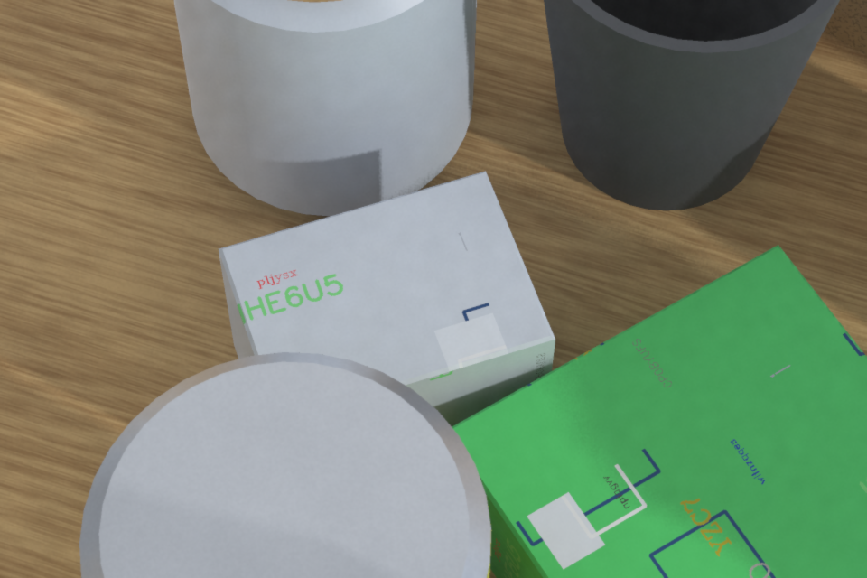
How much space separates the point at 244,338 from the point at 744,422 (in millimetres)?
112

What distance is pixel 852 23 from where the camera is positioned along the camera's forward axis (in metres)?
0.57

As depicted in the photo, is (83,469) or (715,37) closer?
(83,469)

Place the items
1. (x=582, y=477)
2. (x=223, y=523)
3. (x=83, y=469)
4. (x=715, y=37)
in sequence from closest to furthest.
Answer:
(x=223, y=523) < (x=582, y=477) < (x=83, y=469) < (x=715, y=37)

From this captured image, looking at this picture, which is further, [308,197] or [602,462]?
[308,197]

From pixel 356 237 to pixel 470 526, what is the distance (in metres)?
0.12

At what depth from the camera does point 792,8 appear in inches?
20.92

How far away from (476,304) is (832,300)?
105mm

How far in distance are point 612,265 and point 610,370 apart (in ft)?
0.20

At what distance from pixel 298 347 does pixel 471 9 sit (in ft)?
0.30

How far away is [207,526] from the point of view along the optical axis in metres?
0.40

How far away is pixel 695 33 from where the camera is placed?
0.57 meters

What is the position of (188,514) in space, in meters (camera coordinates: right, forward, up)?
(-0.044, 0.396, -0.040)

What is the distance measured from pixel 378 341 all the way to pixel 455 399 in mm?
24

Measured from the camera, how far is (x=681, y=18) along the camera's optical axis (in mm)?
566

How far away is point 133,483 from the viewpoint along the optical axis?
39.9 cm

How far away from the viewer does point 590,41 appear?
0.49 metres

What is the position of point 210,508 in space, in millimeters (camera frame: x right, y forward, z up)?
(-40, 397, -39)

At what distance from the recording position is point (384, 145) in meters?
0.52

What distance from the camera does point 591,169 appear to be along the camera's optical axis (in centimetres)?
55.1

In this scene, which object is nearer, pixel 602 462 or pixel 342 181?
pixel 602 462

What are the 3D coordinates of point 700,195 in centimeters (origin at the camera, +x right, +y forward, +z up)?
(6.6, 54.9, 2.3)

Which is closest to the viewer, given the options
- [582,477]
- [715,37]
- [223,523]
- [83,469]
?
[223,523]
